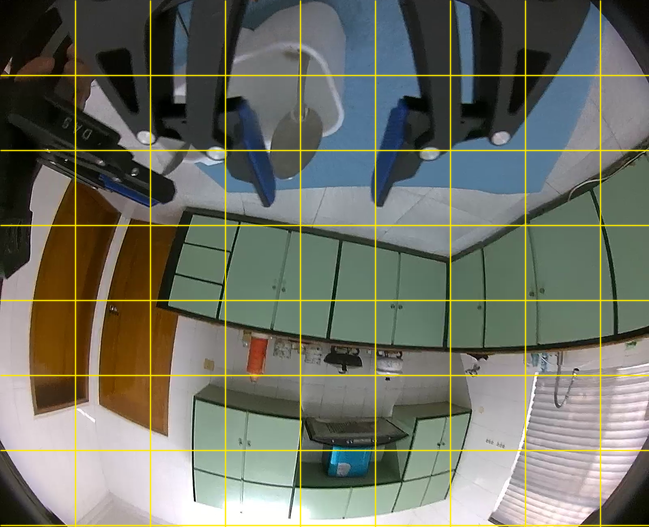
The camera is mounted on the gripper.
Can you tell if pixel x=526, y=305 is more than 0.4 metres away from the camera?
Yes
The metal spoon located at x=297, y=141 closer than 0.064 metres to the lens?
No
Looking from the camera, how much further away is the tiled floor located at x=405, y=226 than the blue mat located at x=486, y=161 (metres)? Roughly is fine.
Around 1.3 metres
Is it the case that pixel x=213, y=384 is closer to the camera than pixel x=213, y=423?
No
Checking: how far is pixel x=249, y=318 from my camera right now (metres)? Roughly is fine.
Around 1.5 metres
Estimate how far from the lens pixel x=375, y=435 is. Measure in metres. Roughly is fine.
Around 1.5 metres
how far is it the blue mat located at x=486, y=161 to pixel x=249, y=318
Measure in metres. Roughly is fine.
Around 1.5 metres
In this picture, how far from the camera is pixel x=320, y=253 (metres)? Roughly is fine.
Around 1.7 metres
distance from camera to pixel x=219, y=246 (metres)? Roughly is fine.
Around 1.6 metres
